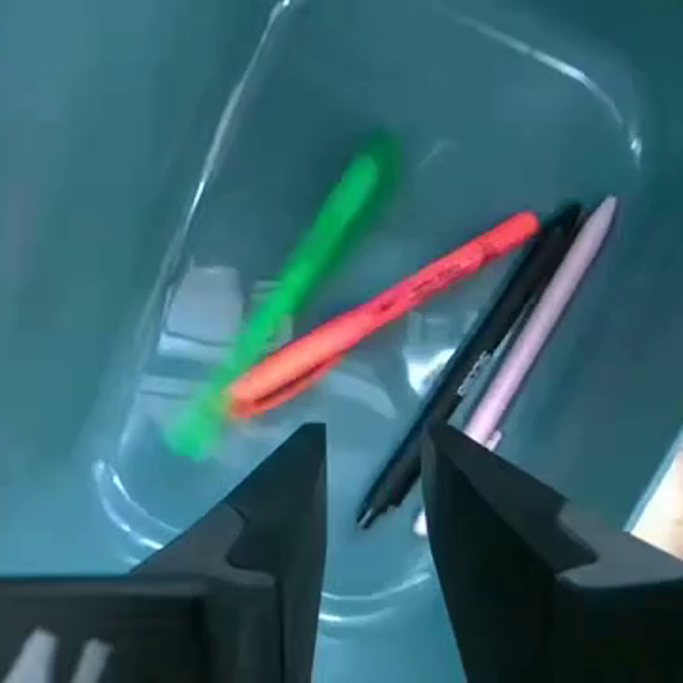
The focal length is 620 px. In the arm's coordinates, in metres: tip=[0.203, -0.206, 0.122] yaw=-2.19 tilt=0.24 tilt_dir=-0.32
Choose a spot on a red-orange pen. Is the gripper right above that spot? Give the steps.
Red-orange pen: at (389, 312)
Going straight down, the gripper lands at: (374, 344)
Offset right in the picture ~ 0.005 m
Offset up in the picture ~ 0.013 m
Picture right, in the arm's axes = (cos(yaw), sin(yaw)) = (cos(-2.19), sin(-2.19)) = (-0.580, -0.814)
Picture up, in the arm's axes = (-sin(yaw), cos(yaw)) = (0.814, -0.580)
Move = offset right * picture right + offset up * picture up = 0.005 * (-0.580, -0.814) + 0.013 * (0.814, -0.580) = (0.008, -0.012) m
Goal = tip + move = (0.203, -0.206) + (0.008, -0.012) = (0.211, -0.218) m
Length of the move = sqrt(0.008**2 + (-0.012)**2) = 0.014 m
Lined up (within 0.02 m)? 0.014 < 0.02, so yes
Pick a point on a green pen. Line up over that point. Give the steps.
Green pen: at (295, 302)
Going straight down, the gripper lands at: (374, 344)
Offset right in the picture ~ -0.031 m
Offset up in the picture ~ 0.016 m
Picture right, in the arm's axes = (cos(yaw), sin(yaw)) = (cos(-2.19), sin(-2.19)) = (-0.580, -0.814)
Picture up, in the arm's axes = (-sin(yaw), cos(yaw)) = (0.814, -0.580)
Move = offset right * picture right + offset up * picture up = -0.031 * (-0.580, -0.814) + 0.016 * (0.814, -0.580) = (0.031, 0.016) m
Goal = tip + move = (0.203, -0.206) + (0.031, 0.016) = (0.234, -0.190) m
Length of the move = sqrt(0.031**2 + 0.016**2) = 0.035 m
Lined up before the move (within 0.02 m)? 0.035 >= 0.02, so no
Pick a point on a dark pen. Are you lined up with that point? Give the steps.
Dark pen: at (475, 350)
Going straight down, the gripper lands at: (374, 344)
Offset right in the picture ~ 0.039 m
Offset up in the picture ~ -0.001 m
Picture right, in the arm's axes = (cos(yaw), sin(yaw)) = (cos(-2.19), sin(-2.19)) = (-0.580, -0.814)
Picture up, in the arm's axes = (-sin(yaw), cos(yaw)) = (0.814, -0.580)
Move = offset right * picture right + offset up * picture up = 0.039 * (-0.580, -0.814) + (-0.001) * (0.814, -0.580) = (-0.023, -0.031) m
Goal = tip + move = (0.203, -0.206) + (-0.023, -0.031) = (0.180, -0.237) m
Length of the move = sqrt((-0.023)**2 + (-0.031)**2) = 0.039 m
Lined up (within 0.02 m)? 0.039 >= 0.02, so no
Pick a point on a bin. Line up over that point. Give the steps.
Bin: at (46, 285)
Going straight down, the gripper lands at: (374, 344)
Offset right in the picture ~ -0.093 m
Offset up in the picture ~ 0.026 m
Picture right, in the arm's axes = (cos(yaw), sin(yaw)) = (cos(-2.19), sin(-2.19)) = (-0.580, -0.814)
Picture up, in the arm's axes = (-sin(yaw), cos(yaw)) = (0.814, -0.580)
Move = offset right * picture right + offset up * picture up = -0.093 * (-0.580, -0.814) + 0.026 * (0.814, -0.580) = (0.075, 0.061) m
Goal = tip + move = (0.203, -0.206) + (0.075, 0.061) = (0.278, -0.145) m
Length of the move = sqrt(0.075**2 + 0.061**2) = 0.097 m
Lined up before the move (within 0.02 m)? 0.097 >= 0.02, so no
